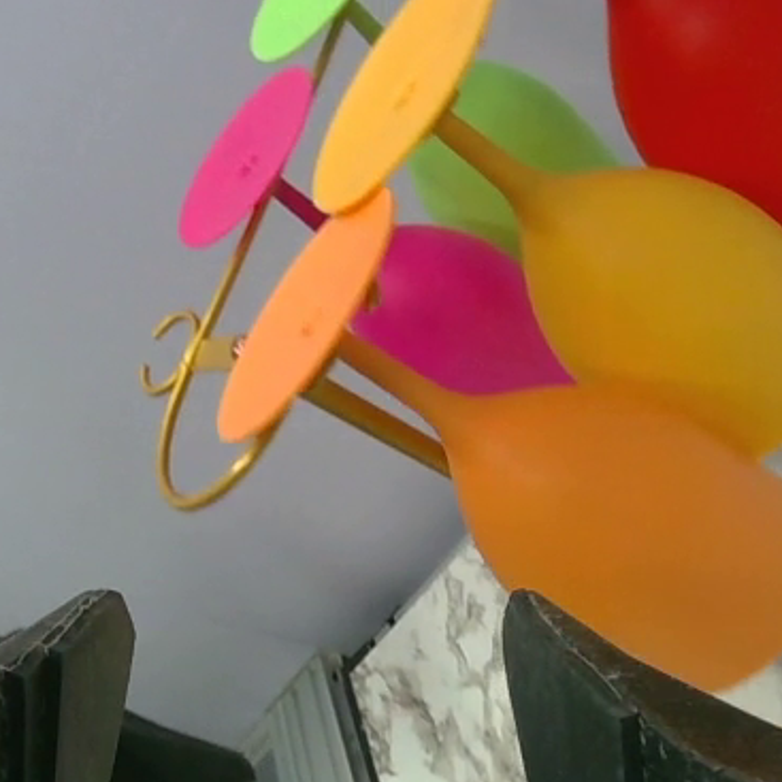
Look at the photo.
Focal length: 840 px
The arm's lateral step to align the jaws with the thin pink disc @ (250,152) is 28 millimetres left.
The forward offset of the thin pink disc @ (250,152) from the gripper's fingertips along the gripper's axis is 213 millimetres.
